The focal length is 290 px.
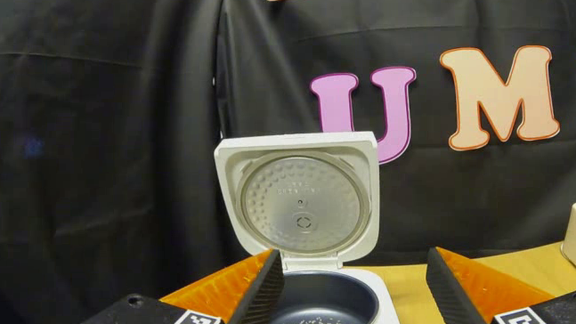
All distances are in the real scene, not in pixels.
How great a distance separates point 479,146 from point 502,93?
0.168m

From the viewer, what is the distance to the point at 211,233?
0.810m

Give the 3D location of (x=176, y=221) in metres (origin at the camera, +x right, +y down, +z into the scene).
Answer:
(-0.307, 0.185, 0.724)

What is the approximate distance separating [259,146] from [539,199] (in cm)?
74.4

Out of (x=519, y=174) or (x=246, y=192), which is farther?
(x=519, y=174)

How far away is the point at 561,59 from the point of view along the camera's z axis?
1.454ft

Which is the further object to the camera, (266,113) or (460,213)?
(266,113)

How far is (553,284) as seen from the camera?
0.348m

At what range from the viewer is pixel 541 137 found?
52.1 centimetres

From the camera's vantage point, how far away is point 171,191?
715 millimetres

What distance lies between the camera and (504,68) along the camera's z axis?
1.726ft

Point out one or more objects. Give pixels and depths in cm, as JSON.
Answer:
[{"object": "dark inner pot", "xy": [320, 319], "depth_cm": 42.8}]

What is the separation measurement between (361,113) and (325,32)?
0.296 meters

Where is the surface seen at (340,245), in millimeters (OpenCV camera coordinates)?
(77, 152, 433)

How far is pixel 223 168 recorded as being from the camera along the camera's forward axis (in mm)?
404

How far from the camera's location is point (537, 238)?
55.1 cm

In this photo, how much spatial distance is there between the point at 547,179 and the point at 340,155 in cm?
63.3
